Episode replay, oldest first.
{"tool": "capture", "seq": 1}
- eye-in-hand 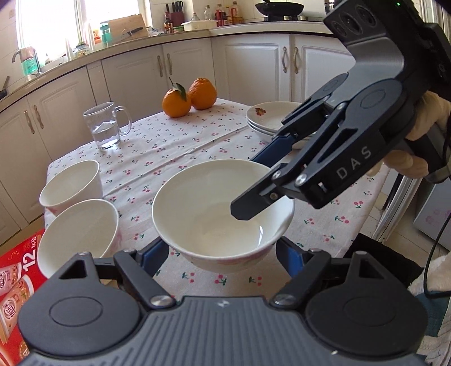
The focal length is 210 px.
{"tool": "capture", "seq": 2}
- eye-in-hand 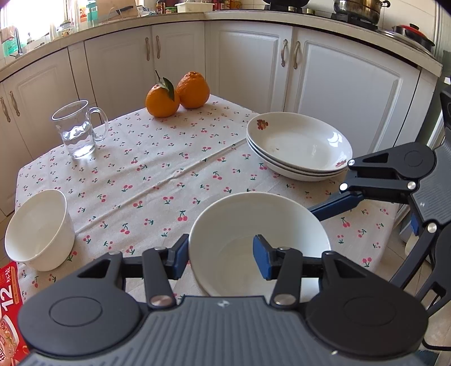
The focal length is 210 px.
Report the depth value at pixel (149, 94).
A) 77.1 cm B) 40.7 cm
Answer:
B) 40.7 cm
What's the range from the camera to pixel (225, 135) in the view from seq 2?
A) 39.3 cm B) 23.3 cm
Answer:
A) 39.3 cm
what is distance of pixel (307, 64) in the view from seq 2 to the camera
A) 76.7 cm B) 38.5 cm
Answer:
A) 76.7 cm
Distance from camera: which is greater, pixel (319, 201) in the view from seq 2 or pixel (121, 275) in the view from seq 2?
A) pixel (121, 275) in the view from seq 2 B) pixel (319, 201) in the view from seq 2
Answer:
B) pixel (319, 201) in the view from seq 2
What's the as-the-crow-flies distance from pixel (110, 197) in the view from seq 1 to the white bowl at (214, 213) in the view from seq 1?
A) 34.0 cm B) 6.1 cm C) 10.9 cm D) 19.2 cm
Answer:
D) 19.2 cm
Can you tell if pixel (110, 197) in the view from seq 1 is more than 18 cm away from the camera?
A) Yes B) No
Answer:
A) Yes
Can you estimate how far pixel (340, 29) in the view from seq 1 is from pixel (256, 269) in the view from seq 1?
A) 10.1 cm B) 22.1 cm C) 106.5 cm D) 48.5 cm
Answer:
B) 22.1 cm
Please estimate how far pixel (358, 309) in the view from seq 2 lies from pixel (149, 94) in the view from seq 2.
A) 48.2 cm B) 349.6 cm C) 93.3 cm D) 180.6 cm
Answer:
A) 48.2 cm
